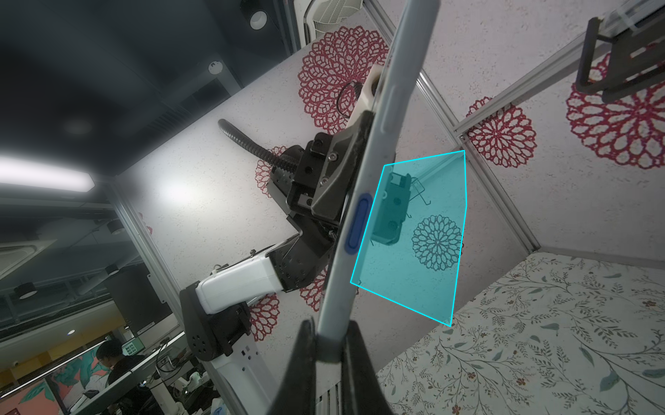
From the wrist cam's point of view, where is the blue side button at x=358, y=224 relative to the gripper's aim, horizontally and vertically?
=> right: 1.1 cm, up: 4.3 cm
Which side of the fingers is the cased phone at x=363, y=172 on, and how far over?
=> right: 1.3 cm
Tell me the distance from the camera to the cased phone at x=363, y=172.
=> 8.4 cm
